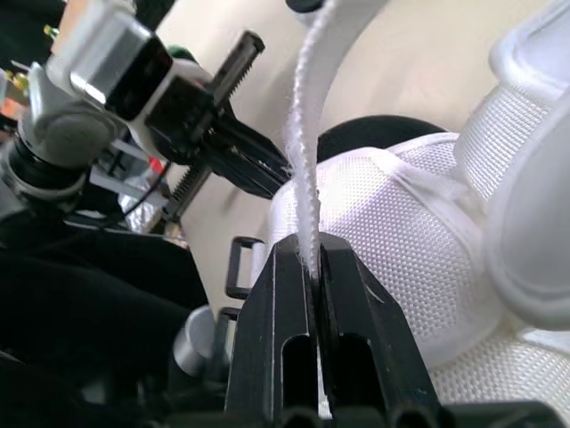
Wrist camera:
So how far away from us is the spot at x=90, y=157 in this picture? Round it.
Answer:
28 cm
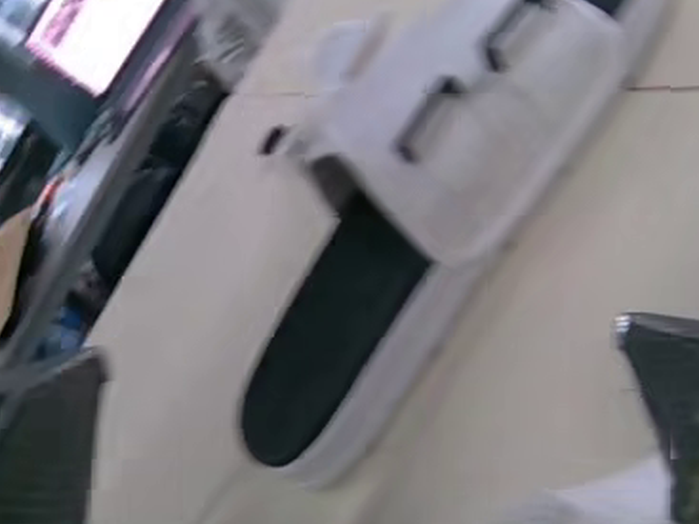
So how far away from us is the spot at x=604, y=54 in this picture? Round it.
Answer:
29 cm
